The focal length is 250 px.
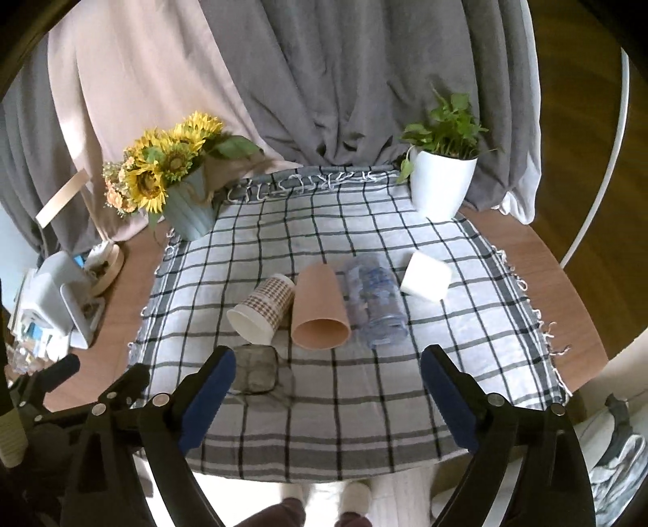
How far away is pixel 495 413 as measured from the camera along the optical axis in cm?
6.0

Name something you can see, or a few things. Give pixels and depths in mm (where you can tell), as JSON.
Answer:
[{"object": "checked cloth", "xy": [365, 227], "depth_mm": 490}, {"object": "clear plastic cup", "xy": [375, 302]}, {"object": "pink cup", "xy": [320, 312], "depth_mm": 289}, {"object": "small white cup", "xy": [426, 277], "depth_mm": 329}, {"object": "glass cup", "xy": [254, 370]}, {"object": "white-rimmed paper cup", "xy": [263, 313], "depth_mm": 310}]

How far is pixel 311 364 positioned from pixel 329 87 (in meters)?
0.534

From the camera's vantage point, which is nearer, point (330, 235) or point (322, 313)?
point (322, 313)

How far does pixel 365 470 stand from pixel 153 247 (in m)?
0.665

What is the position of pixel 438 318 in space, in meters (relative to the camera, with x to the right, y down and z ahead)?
(0.165, 0.059, 0.345)

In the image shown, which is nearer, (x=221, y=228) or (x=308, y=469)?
(x=308, y=469)

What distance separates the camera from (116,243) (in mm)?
584

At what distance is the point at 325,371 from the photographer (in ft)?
1.023

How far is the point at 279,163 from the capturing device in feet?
1.986

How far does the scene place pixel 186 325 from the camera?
1.220ft

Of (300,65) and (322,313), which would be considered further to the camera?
(300,65)

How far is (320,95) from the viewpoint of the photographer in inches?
16.96

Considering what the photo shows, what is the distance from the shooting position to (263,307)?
0.313m

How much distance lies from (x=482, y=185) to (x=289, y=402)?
0.593 metres

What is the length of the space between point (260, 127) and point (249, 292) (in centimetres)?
43.1

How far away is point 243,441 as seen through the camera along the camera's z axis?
252mm

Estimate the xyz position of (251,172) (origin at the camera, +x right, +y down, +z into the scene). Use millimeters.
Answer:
(-200, -277, 590)
